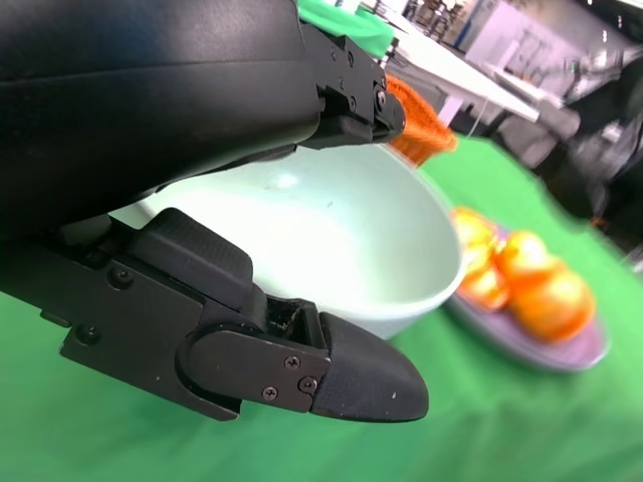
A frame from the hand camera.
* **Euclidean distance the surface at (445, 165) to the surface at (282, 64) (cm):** 59.3
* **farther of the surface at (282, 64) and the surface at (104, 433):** surface at (104, 433)
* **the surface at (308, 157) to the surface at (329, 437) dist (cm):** 19.4
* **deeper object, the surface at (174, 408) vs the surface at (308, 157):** surface at (308, 157)
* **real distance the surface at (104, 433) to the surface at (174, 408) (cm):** 3.0
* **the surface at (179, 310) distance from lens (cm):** 7.3
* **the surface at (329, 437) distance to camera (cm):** 20.8
